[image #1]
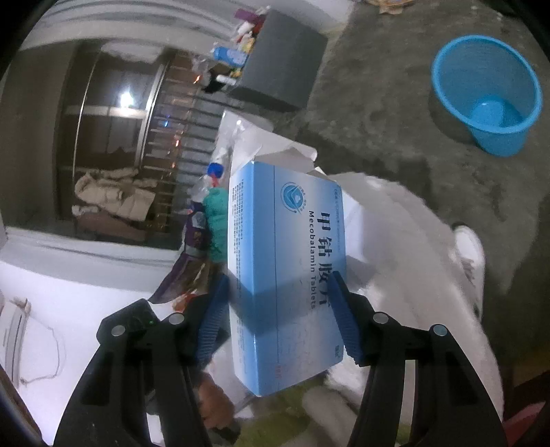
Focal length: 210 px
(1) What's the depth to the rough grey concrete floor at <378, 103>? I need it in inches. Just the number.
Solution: 24.2
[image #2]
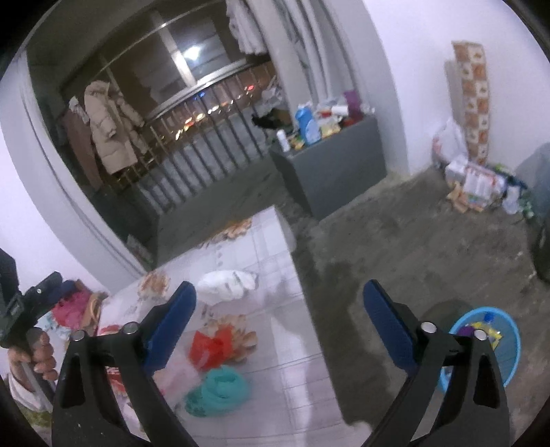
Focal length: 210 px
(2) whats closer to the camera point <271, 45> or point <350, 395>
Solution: point <350, 395>
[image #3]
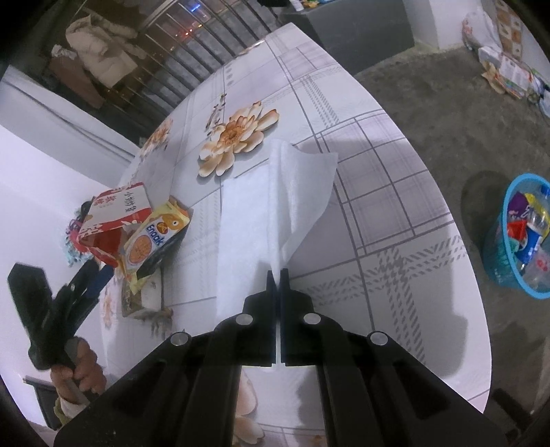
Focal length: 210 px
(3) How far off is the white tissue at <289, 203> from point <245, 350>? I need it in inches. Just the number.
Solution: 3.6
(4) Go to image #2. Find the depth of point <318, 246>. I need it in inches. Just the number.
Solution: 38.9
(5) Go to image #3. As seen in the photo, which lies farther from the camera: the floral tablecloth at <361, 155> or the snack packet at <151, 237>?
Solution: snack packet
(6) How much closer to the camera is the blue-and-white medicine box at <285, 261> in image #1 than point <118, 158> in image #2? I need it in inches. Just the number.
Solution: 47.7
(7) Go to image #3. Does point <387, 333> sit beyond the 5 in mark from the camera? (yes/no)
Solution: no
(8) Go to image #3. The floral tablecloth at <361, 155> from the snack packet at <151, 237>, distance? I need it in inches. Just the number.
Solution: 8.4
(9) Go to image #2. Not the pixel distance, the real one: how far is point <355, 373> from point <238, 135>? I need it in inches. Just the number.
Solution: 88.0
